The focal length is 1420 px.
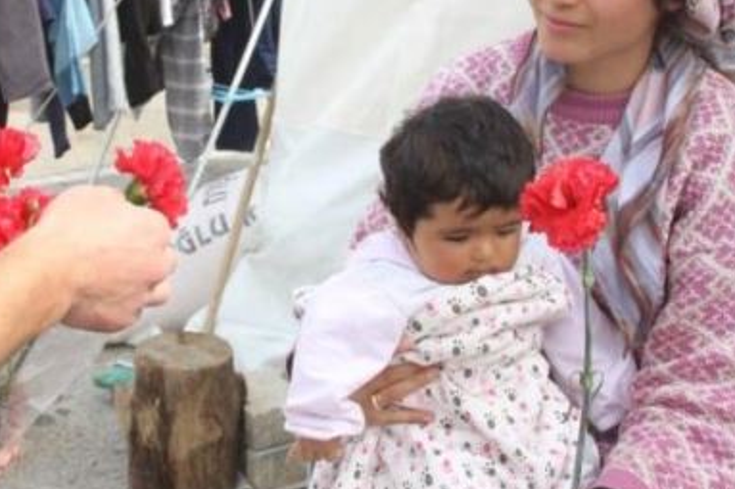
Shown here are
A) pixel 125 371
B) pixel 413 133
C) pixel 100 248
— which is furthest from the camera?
pixel 125 371

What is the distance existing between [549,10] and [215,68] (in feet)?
11.8

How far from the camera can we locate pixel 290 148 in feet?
13.8

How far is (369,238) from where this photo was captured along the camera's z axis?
2.31 metres

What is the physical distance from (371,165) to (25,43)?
135 centimetres

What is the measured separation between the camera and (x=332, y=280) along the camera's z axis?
2.22 metres

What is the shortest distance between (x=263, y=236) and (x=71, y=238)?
3.03 m

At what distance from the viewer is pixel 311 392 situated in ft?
6.93

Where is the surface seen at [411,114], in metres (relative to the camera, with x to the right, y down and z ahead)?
(0.07, -0.21, 2.24)

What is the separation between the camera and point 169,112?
5.63 meters

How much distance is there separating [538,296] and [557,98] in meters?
0.46

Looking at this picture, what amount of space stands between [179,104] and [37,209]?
4247 mm

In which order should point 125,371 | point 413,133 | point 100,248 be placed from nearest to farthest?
1. point 100,248
2. point 413,133
3. point 125,371

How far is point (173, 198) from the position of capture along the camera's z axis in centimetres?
146

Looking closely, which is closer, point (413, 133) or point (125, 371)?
point (413, 133)

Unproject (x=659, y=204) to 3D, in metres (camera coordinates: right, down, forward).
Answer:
(0.46, -0.07, 2.29)

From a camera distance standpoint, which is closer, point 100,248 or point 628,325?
point 100,248

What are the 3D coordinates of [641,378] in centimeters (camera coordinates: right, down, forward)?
(43, 21, 227)

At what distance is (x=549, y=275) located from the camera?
2.21 meters

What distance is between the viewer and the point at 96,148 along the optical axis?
737 centimetres

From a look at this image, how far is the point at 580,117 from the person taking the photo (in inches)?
96.8

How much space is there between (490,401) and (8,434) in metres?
0.85

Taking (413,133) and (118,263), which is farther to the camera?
(413,133)
